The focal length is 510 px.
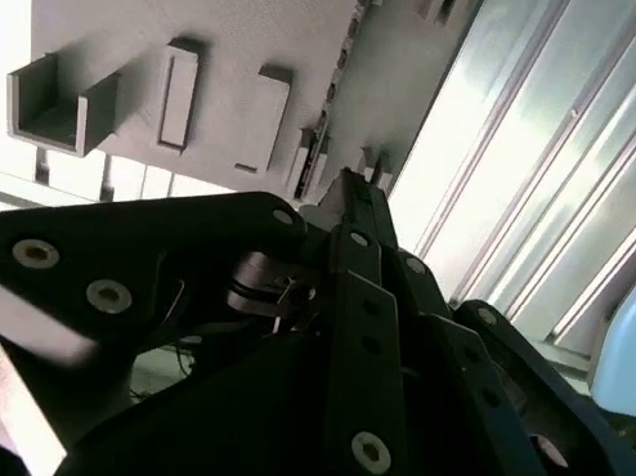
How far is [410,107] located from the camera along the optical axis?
0.274 m

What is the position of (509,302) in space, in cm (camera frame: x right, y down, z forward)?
(13.1, 4.5, 34.8)

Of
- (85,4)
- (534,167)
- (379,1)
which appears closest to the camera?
(379,1)

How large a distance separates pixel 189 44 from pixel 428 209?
16.4 centimetres

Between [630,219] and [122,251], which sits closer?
[122,251]

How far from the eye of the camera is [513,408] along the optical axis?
8.3 cm

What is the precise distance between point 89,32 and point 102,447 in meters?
0.255

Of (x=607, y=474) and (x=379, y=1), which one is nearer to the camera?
(x=607, y=474)

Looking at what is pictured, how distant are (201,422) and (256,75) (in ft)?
0.731

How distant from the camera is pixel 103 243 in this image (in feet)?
0.270

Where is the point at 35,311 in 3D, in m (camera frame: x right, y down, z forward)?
(-0.038, 0.010, 0.067)

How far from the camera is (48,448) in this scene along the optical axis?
6.6 cm

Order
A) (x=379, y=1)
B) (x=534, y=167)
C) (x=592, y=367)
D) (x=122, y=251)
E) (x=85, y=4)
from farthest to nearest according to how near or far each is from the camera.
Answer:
1. (x=592, y=367)
2. (x=534, y=167)
3. (x=85, y=4)
4. (x=379, y=1)
5. (x=122, y=251)

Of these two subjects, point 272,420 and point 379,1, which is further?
point 379,1

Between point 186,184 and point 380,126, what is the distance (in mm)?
122

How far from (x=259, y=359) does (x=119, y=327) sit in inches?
0.86

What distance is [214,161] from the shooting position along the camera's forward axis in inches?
11.58

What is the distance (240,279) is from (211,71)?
19.0 cm

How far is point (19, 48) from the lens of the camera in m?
0.269

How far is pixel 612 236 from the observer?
0.316 metres

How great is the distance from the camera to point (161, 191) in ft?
1.030

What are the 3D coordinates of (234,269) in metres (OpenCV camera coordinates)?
(-0.017, 0.007, 0.106)

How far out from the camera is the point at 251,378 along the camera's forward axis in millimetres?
76
